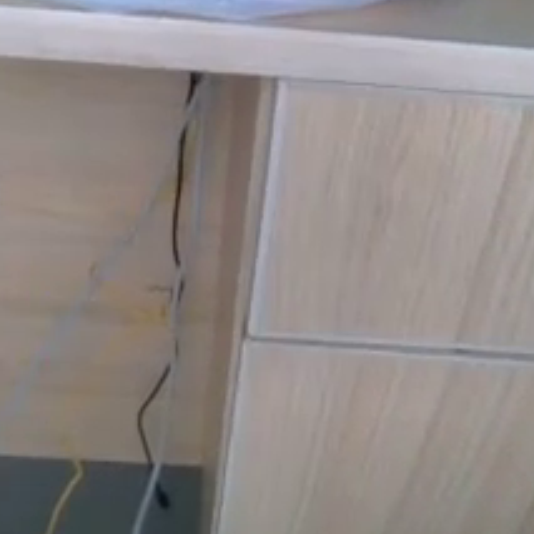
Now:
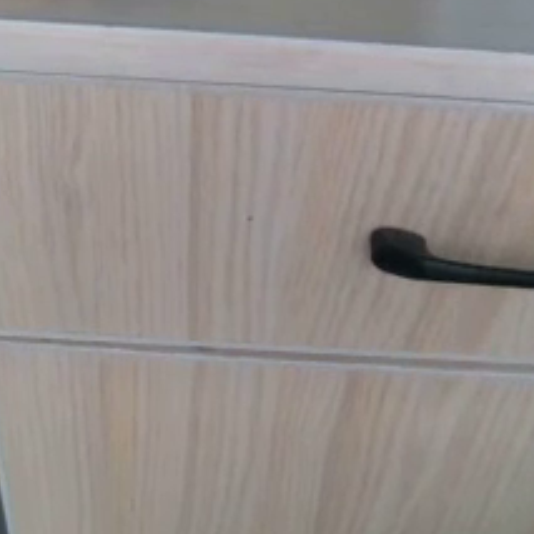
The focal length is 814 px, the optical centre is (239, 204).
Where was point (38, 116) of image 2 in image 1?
[374, 127]
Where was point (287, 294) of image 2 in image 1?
out of view
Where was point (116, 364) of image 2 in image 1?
[371, 366]
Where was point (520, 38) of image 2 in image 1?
out of view
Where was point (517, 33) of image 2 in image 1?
out of view
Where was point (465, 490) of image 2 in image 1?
out of view
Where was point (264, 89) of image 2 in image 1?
out of view
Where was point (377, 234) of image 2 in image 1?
out of view
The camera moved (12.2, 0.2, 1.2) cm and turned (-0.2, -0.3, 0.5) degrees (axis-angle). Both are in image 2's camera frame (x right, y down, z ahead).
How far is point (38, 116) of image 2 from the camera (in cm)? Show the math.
Same point in image 1: (374, 127)
Lens distortion: small
Without the rotation = (374, 127) rotated by (0.2, 0.3, -0.5) degrees = (378, 123)
Parallax in x = 378 - 38 = 340 px
Pixels from centre = 378 - 239 = 139 px
Depth = (focal length * move right - pixels from centre * move ahead) / parallax = (814 * 12.2 - 139 * 1.2) / 340 = (9930.8 - 166.8) / 340 = 9764 / 340 = 28.7 cm
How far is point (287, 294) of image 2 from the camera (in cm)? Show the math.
Same point in image 1: out of view, so can't triangulate
Estimated depth ≈ 34.2 cm
